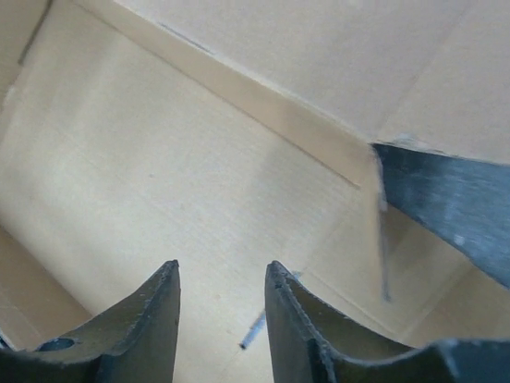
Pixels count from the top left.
Query: What is the lateral distance, with direction, from the gripper tips to the cardboard seen at (99, 156), in m?
Result: left: 0.087 meters
Query: Along the direction of approach, how far does the cardboard seen at (99, 156) lie ahead of the tips, in m?
Result: around 0.130 meters
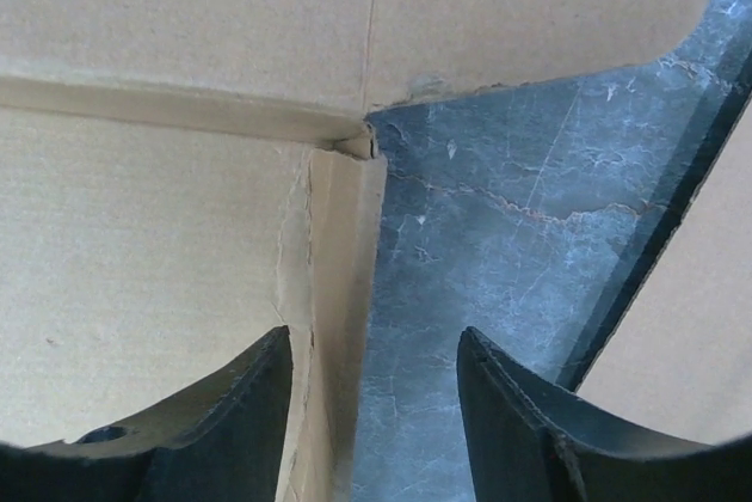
Query: What is the lateral distance, with direction, from the gripper tips to the cardboard seen at (745, 349), in m?
Result: right: 0.151 meters
Query: Along the direction of approach, how far does the cardboard seen at (745, 349) lie ahead of the tips, in m?
Result: around 0.028 meters
